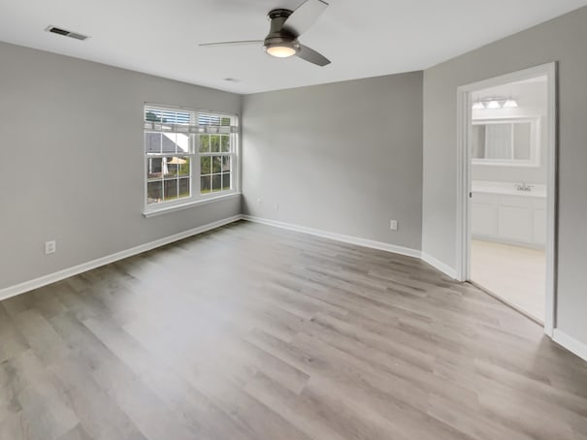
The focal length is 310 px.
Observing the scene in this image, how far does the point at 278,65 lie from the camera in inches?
145

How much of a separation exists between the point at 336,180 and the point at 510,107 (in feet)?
9.79

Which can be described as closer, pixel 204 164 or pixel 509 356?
pixel 509 356

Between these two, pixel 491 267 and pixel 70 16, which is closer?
pixel 70 16

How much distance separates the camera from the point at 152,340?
2369 mm

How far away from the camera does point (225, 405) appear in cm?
176

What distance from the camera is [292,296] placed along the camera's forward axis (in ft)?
10.2

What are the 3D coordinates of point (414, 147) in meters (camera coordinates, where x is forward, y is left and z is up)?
(4.08, -1.60, 0.96)

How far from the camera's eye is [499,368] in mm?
2055

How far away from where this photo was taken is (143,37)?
280 cm

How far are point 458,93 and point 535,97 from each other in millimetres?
2455

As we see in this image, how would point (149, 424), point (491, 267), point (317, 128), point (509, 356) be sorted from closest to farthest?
point (149, 424) → point (509, 356) → point (491, 267) → point (317, 128)

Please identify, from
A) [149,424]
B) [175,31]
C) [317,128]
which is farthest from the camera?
[317,128]

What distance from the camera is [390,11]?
222 cm

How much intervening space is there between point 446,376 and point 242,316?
5.30 feet

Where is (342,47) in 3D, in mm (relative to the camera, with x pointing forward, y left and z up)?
(3029, -475, 1698)

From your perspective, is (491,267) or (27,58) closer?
(27,58)

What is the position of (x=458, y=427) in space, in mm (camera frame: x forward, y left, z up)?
(1612, -854, -1077)

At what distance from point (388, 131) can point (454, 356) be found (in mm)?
3035

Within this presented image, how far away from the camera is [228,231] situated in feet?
17.9

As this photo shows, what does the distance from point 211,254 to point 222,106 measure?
2782 millimetres

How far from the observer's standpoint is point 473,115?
514cm

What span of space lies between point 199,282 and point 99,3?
8.37ft
